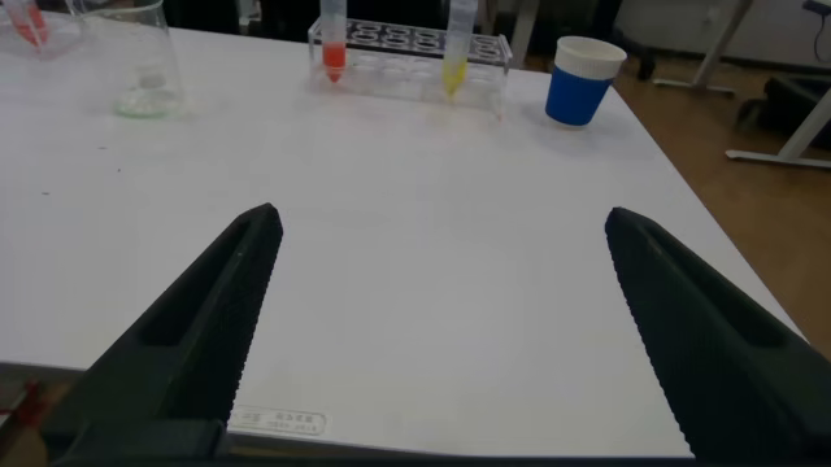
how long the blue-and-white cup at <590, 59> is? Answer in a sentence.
I make the blue-and-white cup at <590, 59> about 10.1cm.

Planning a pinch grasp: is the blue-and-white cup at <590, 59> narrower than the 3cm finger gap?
No.

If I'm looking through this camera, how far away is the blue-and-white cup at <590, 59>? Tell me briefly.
Depth: 45.4cm.

